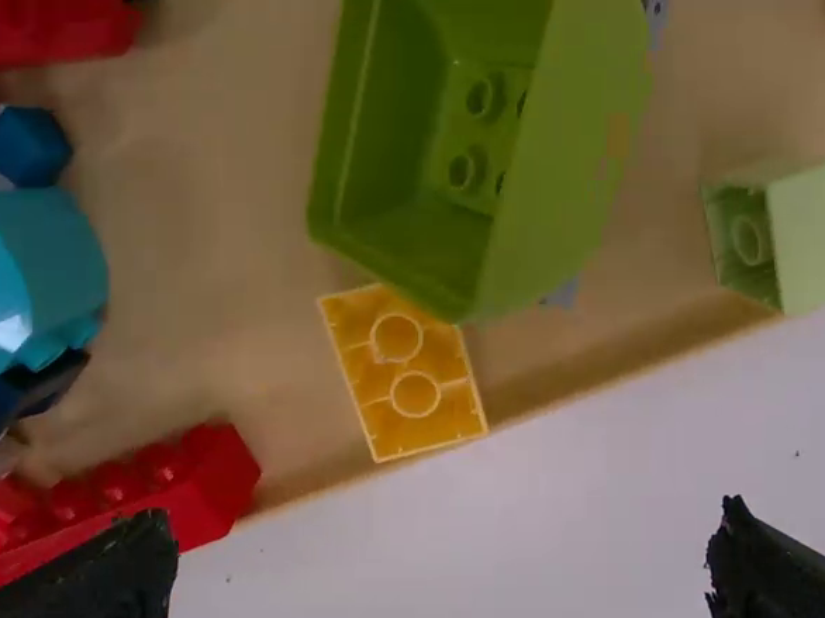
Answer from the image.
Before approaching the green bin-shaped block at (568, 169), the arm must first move 1 in right and 2 in up.
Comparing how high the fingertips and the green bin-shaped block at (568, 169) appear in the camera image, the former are lower.
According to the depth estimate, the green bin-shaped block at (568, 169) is 4 in from the camera.
